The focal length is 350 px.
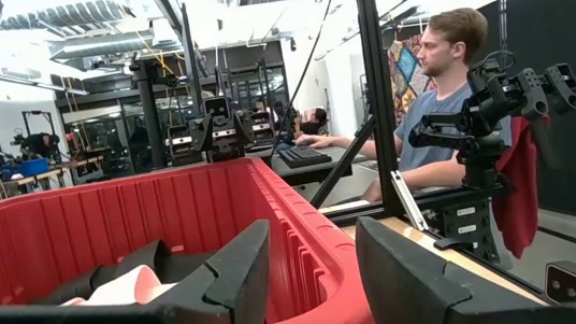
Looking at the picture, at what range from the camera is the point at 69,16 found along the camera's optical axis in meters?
4.219

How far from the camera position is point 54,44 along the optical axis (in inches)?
205.72

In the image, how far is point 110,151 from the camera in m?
5.953

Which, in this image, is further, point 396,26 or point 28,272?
point 396,26

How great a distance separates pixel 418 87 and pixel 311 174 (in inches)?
133.63

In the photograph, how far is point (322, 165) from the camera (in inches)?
49.64

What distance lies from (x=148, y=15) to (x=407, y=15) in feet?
11.827

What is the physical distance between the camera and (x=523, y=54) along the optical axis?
2.798m

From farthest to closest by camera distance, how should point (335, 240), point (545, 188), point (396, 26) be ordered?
point (396, 26), point (545, 188), point (335, 240)

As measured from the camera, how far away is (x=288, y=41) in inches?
232.52

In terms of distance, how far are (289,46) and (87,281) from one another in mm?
5785

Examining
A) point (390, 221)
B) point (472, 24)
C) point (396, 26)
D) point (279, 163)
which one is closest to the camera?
point (390, 221)

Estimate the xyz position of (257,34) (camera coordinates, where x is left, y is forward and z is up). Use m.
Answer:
(0.514, 5.789, 2.102)

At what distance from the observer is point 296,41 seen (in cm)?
589.8

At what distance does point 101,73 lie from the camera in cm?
583.7

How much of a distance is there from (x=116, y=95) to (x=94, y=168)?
134.0 centimetres

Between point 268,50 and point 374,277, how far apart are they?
240.88 inches

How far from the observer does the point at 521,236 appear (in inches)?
36.35

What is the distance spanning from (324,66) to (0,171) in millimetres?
4675

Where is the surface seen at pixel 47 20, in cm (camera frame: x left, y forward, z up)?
(296.5, 419.1, 173.7)

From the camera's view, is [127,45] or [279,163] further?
[127,45]

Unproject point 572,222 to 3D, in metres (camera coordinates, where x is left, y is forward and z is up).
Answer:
(-2.111, 2.615, -0.448)

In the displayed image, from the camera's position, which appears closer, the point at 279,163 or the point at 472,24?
the point at 472,24
